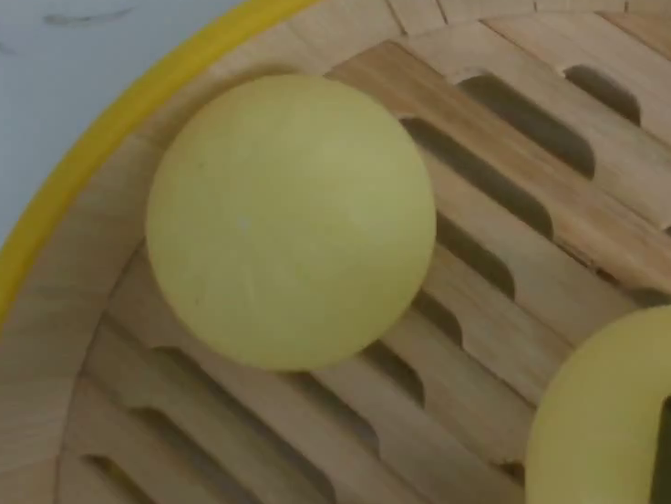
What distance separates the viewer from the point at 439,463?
0.541 ft

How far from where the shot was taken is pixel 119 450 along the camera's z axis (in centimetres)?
18.4

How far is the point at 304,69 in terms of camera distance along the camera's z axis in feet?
0.560

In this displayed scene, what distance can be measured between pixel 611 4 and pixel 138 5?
0.131 m

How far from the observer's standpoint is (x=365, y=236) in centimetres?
14.4

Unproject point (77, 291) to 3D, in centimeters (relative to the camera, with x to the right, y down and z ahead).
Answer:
(-5.3, 0.8, 17.5)

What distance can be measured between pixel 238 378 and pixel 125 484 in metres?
0.035

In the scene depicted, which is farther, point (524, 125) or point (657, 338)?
point (524, 125)

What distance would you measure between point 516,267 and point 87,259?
0.086 m

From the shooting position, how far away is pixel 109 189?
0.162 metres

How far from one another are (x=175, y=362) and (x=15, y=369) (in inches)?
1.26

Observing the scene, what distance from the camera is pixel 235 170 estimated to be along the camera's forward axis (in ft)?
0.476

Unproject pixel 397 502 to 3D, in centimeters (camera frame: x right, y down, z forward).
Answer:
(1.3, 5.1, 16.6)

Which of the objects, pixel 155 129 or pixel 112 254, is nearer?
pixel 155 129

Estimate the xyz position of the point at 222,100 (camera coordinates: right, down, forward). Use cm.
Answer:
(-2.0, -2.7, 15.2)

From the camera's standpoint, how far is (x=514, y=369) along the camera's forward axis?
0.162 meters

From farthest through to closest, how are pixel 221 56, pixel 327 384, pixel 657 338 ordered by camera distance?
pixel 327 384
pixel 221 56
pixel 657 338

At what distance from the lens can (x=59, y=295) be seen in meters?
0.170

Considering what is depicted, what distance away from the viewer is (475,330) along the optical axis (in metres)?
0.165

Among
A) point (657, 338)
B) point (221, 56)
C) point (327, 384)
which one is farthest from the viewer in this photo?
point (327, 384)

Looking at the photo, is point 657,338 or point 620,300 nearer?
point 657,338

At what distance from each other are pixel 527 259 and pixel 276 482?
70mm

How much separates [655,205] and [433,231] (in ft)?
0.143
